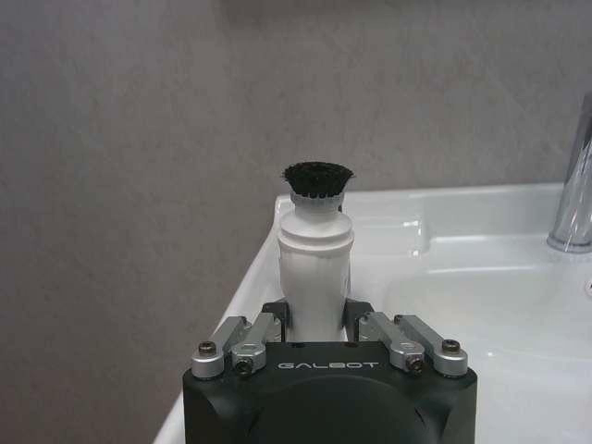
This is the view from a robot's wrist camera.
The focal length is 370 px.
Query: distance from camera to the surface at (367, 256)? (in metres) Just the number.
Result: 0.475
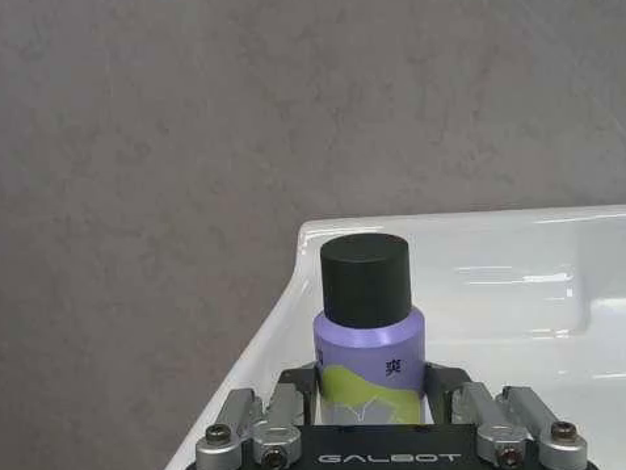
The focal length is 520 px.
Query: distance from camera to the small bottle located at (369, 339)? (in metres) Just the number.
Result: 0.174
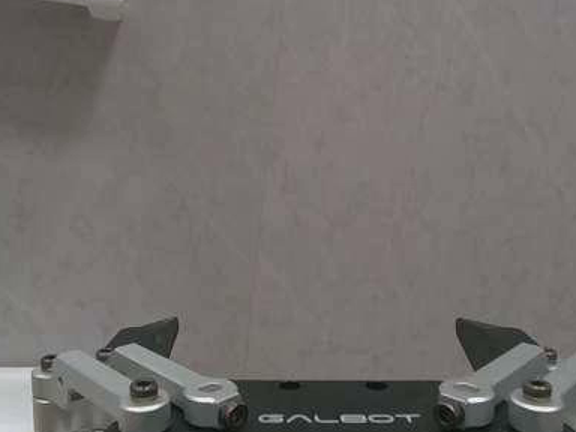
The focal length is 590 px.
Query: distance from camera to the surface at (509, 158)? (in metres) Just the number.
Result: 0.707
